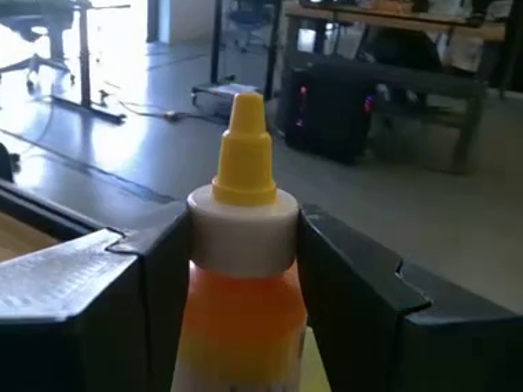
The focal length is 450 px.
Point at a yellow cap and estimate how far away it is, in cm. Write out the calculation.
Pixel: (245, 167)
Edges: (244, 94), (244, 205)
Apparent size = 205 - 94 = 111 px
Real size ≈ 2.5 cm
Depth = focal length * real size / apparent size = 450 * 2.5 / 111 = 10.1 cm
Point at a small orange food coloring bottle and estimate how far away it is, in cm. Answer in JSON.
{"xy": [237, 297], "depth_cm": 9.6}
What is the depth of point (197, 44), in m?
5.306
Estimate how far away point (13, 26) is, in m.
3.425
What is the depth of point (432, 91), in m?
2.544
